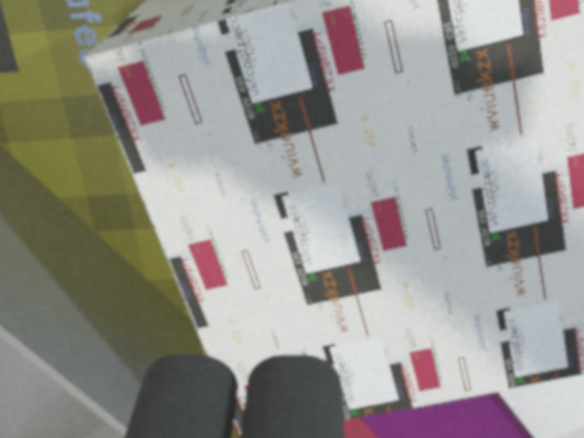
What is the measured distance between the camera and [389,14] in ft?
0.670

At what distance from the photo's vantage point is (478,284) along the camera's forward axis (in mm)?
247

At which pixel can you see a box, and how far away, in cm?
(402, 153), 22.5 cm

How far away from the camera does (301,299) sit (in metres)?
0.252

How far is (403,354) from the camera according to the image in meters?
0.262

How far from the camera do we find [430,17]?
20.4cm

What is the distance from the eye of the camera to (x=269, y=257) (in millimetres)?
244

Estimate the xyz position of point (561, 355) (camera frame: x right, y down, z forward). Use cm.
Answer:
(9.8, 5.0, 26.0)

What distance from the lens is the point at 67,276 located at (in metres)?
0.314

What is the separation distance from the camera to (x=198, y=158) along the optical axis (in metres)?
0.228

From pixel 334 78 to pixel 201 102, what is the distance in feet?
0.135

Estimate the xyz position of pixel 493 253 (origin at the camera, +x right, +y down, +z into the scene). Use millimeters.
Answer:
(68, 11, 241)
